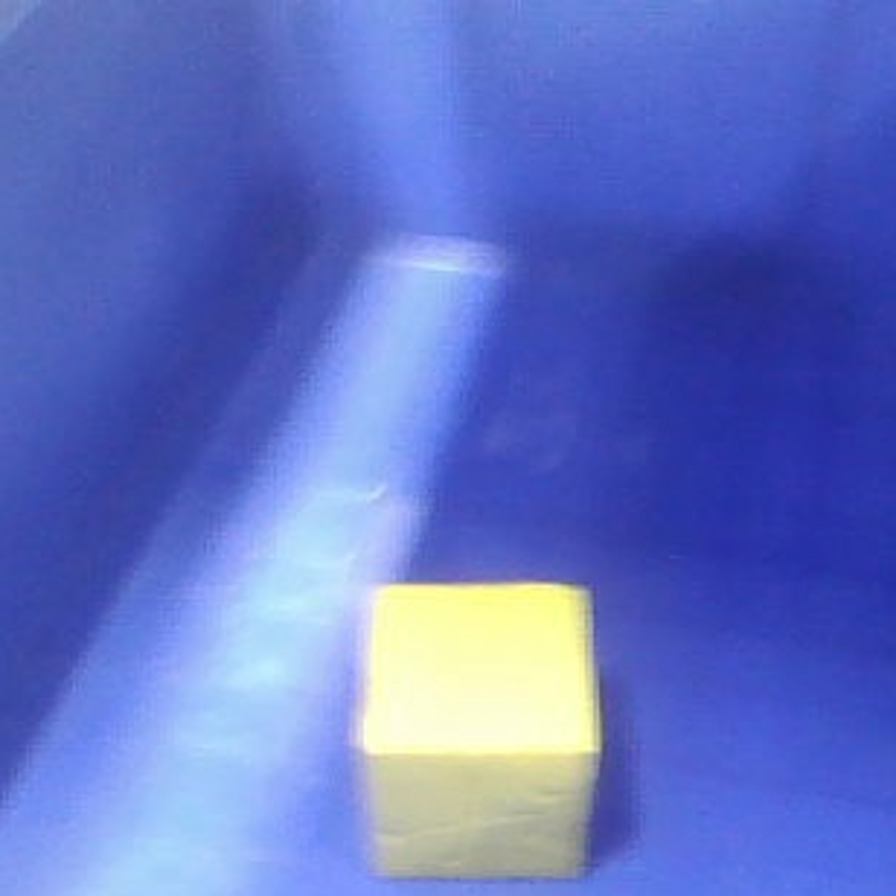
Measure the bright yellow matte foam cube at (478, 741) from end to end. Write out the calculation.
True span ≈ 7.8 cm
Edges: (478, 586), (478, 877)
Span in the image = 877 - 586 = 291 px
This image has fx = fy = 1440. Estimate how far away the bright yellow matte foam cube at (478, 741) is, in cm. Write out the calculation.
Depth = focal length · true span / span in the image = 1440 · 7.8 / 291 = 38.6 cm
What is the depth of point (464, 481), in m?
0.51
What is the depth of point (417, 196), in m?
0.58
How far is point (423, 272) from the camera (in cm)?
60.5
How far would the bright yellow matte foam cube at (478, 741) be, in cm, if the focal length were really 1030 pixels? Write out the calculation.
Depth = focal length · true span / span in the image = 1030 · 7.8 / 291 = 27.6 cm
